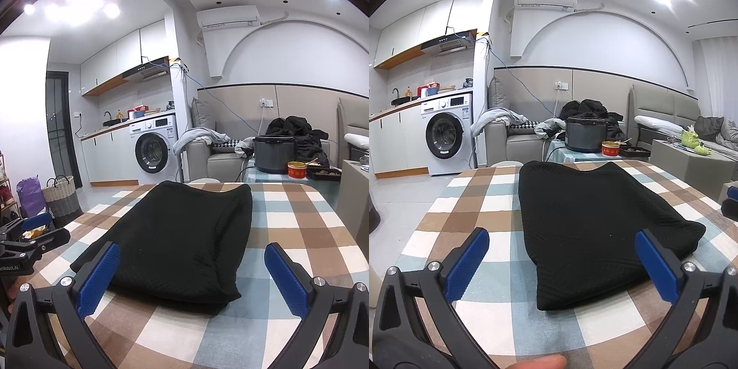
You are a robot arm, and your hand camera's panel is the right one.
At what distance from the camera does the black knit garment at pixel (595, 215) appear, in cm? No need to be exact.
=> 32 centimetres.
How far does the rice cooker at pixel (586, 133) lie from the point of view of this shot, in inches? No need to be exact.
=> 49 inches.
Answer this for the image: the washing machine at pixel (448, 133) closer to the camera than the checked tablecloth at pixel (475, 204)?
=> No.
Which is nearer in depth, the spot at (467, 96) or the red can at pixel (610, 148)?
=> The red can at pixel (610, 148).
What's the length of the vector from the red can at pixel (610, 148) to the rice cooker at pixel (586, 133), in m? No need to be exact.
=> 0.21 metres.
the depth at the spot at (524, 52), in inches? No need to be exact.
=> 85 inches.
